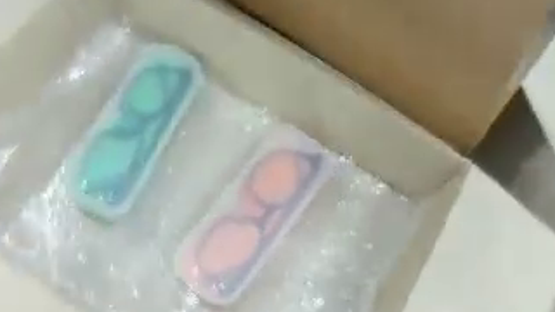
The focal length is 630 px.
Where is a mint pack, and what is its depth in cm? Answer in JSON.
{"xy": [130, 130], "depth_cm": 51.1}
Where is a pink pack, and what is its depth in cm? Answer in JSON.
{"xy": [250, 215], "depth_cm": 53.6}
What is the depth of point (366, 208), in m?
0.556
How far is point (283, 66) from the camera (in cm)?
50.3
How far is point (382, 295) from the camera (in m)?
0.517
